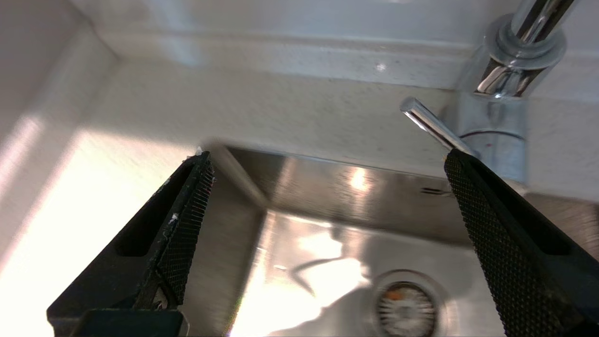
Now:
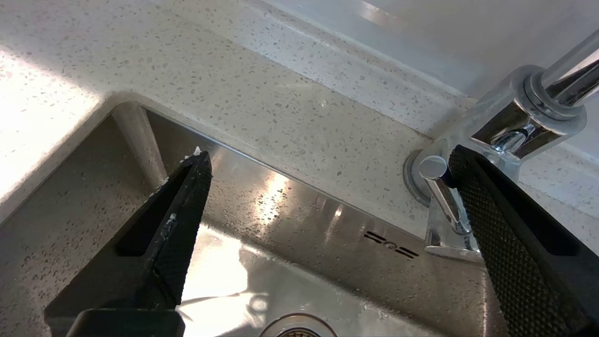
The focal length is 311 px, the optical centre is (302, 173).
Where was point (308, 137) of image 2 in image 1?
[347, 127]
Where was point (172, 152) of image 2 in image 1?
[254, 170]
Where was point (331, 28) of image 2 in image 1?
[337, 36]
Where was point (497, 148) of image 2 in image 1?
[497, 96]
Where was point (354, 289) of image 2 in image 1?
[440, 238]
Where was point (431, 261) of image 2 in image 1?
hidden
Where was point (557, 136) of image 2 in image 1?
[540, 70]
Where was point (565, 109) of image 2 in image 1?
[538, 46]
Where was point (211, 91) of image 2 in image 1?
[265, 118]
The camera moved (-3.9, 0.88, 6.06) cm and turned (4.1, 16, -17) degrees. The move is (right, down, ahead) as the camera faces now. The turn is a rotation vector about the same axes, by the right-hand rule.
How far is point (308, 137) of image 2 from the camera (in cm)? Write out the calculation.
Match in image 1: (347, 127)
Lens distortion: small
With the camera's turn undone = (347, 127) rotated by (-4.1, -16, 17) degrees = (269, 152)
Parallax in x = 269 - 308 = -39 px
Pixels from centre = 269 - 302 = -33 px
Depth = (focal length * move right - pixels from centre * move ahead) / parallax = (311 * (-3.9) - (-33) * 6.06) / (-39) = (-1212.9 - (-199.98)) / (-39) = -1012.92 / (-39) = 26.0 cm
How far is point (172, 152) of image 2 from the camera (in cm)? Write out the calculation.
Match in image 1: (254, 170)
Lens distortion: small
With the camera's turn undone = (254, 170) rotated by (-4.1, -16, 17) degrees = (160, 164)
Parallax in x = 160 - 172 = -12 px
Pixels from centre = 160 - 302 = -142 px
Depth = (focal length * move right - pixels from centre * move ahead) / parallax = (311 * (-3.9) - (-142) * 6.06) / (-12) = (-1212.9 - (-860.52)) / (-12) = -352.38 / (-12) = 29.4 cm
